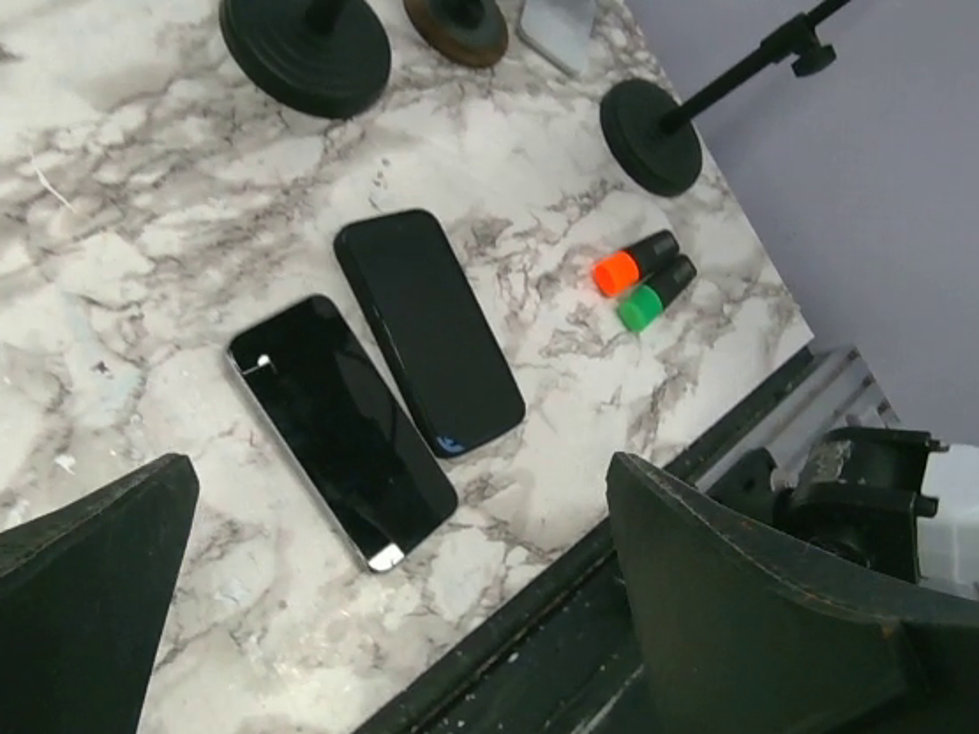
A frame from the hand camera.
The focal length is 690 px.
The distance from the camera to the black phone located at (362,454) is 36.8 cm.
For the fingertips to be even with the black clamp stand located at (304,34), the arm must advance 35.7 cm.
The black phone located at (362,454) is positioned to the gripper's left.
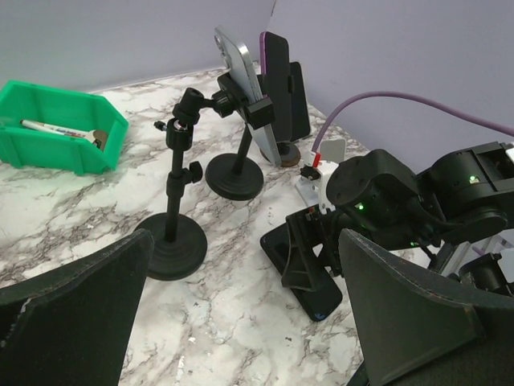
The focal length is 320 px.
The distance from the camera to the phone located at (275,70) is 43.1 cm.
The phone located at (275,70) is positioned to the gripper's right.
